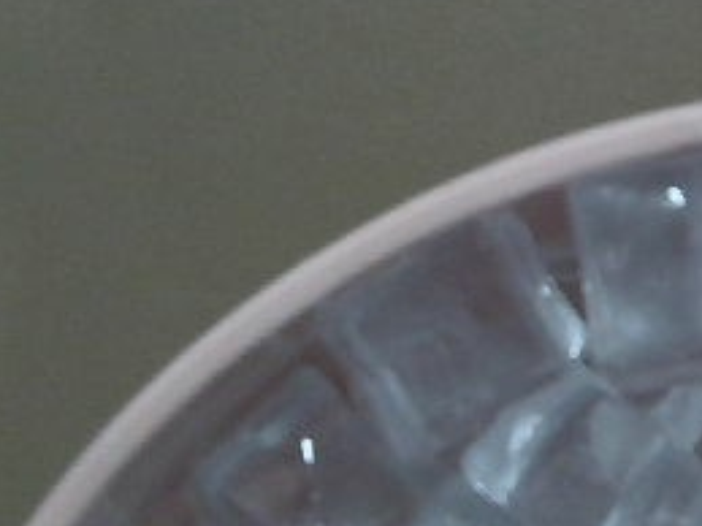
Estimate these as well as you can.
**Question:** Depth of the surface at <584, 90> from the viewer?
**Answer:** 21 centimeters

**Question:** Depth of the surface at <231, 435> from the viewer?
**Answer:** 14 centimeters

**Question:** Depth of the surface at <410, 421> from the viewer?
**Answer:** 15 centimeters

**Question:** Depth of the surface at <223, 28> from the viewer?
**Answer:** 21 centimeters

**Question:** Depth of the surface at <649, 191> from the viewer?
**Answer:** 12 centimeters

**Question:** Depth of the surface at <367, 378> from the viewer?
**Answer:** 14 centimeters

